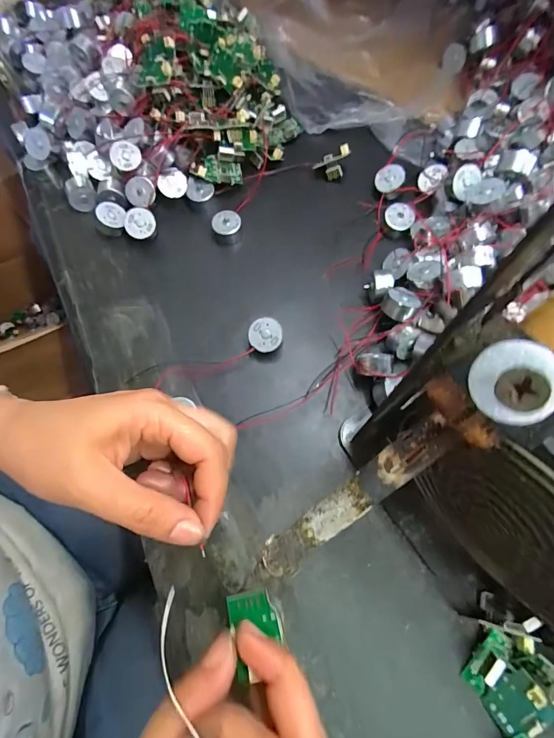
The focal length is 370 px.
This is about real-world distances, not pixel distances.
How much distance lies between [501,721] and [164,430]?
0.733 feet

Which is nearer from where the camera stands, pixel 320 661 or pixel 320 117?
pixel 320 661

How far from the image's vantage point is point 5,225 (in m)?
0.541

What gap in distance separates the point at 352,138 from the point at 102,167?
8.67 inches

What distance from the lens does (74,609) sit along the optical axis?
0.313 meters

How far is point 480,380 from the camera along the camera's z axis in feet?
0.305

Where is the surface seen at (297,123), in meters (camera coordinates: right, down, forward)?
(0.019, -0.228, 0.345)

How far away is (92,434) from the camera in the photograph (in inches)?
6.70

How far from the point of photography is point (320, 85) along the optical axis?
0.349m

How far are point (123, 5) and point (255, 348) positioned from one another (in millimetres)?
396

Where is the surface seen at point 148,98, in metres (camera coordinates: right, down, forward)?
(-0.107, -0.225, 0.308)

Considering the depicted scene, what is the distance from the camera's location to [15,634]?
247 mm

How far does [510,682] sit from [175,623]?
0.176m

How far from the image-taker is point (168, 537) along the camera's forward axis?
0.554 feet

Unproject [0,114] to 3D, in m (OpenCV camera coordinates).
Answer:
(-0.303, -0.279, 0.407)

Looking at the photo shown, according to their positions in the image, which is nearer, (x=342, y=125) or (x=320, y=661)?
(x=320, y=661)

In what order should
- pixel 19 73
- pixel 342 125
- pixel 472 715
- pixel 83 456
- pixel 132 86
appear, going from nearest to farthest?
pixel 83 456, pixel 472 715, pixel 132 86, pixel 342 125, pixel 19 73

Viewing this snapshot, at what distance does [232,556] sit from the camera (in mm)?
220

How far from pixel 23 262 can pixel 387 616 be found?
2.283ft

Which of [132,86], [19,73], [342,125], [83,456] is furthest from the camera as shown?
[19,73]

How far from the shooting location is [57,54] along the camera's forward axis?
0.377 m

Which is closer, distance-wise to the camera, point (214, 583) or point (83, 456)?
point (83, 456)

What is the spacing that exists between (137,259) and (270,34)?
25.6cm
